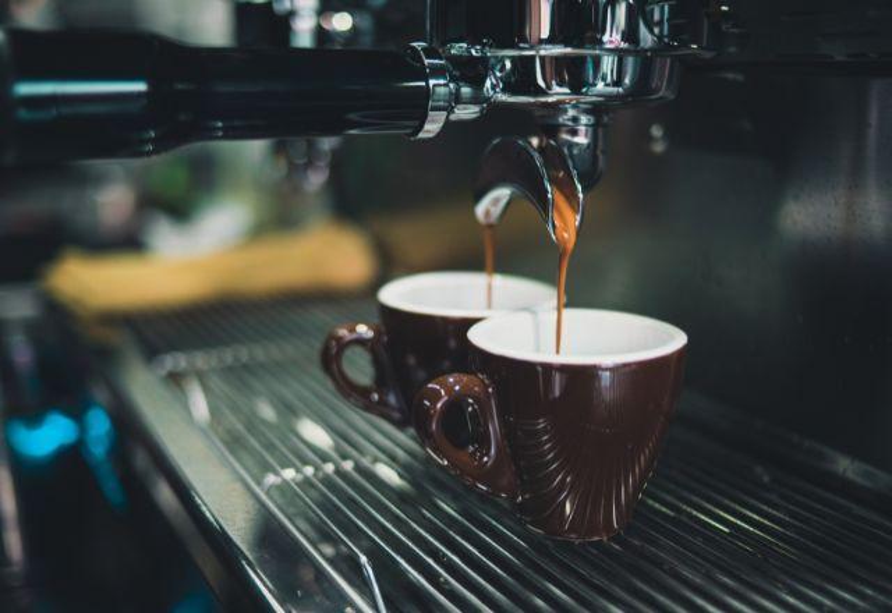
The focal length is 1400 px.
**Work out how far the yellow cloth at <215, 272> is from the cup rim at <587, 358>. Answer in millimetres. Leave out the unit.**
374

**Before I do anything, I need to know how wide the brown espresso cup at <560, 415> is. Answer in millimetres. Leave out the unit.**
72

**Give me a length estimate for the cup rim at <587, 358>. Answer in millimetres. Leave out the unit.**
65

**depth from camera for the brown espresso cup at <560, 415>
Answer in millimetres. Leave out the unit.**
417

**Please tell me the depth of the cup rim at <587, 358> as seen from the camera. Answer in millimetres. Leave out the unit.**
412

